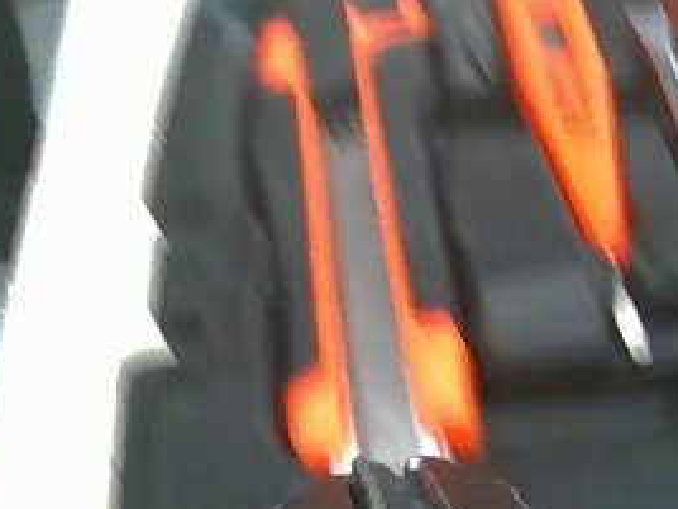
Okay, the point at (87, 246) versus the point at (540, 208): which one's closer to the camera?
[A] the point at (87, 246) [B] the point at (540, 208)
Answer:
B
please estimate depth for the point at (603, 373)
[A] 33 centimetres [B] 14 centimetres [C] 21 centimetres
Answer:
B
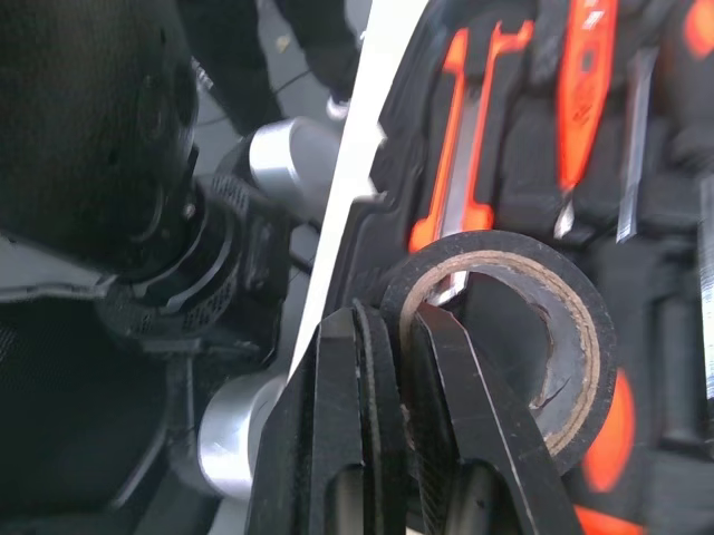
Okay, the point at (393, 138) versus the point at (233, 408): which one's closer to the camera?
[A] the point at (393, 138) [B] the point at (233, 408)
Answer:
A
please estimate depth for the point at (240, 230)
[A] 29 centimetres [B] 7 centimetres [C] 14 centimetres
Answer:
A
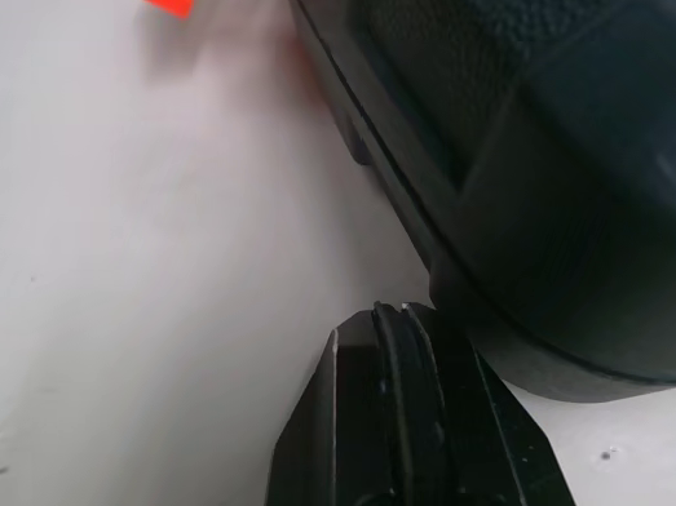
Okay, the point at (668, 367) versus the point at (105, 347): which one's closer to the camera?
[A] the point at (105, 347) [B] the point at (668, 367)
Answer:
B
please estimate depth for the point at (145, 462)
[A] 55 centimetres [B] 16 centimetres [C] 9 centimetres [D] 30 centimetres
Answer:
C
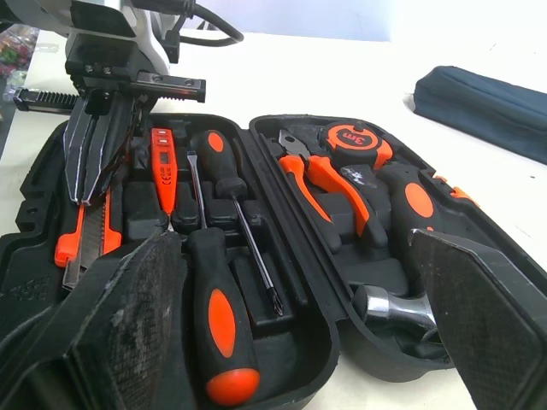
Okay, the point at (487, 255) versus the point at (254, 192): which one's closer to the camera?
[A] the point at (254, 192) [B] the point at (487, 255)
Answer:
B
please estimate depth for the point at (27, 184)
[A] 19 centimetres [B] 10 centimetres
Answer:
A
